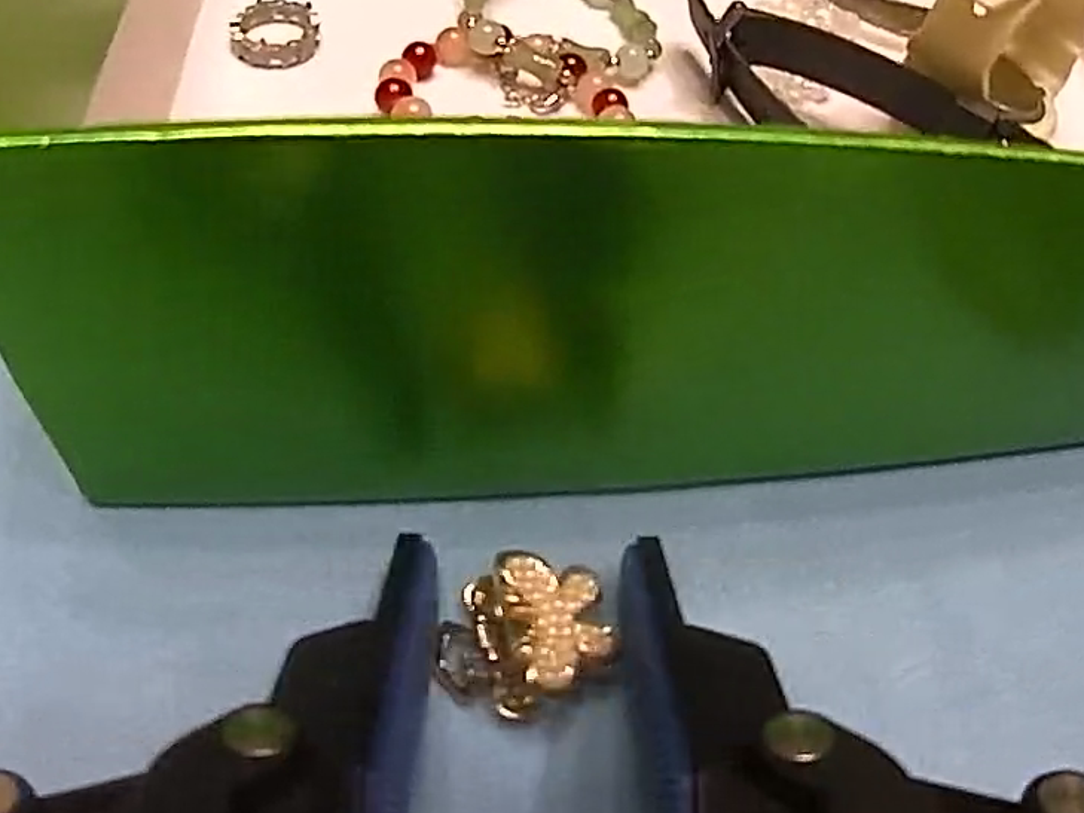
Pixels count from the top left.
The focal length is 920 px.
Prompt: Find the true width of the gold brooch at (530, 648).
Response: approximately 2.1 cm

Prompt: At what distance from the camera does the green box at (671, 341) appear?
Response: approximately 10.9 cm

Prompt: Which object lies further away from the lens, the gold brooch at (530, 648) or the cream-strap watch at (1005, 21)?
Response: the cream-strap watch

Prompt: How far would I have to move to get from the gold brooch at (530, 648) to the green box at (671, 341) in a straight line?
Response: approximately 4.5 cm

